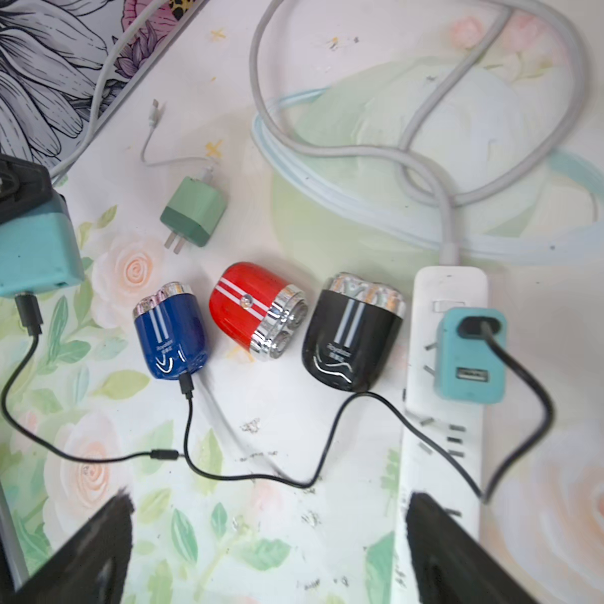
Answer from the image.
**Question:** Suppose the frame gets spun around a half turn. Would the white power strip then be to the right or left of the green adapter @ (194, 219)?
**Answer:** left

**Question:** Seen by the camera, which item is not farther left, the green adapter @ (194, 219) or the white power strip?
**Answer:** the white power strip

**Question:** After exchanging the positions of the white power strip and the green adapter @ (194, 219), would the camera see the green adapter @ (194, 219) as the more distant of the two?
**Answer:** no

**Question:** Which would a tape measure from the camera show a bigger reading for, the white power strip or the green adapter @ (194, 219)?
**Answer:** the green adapter

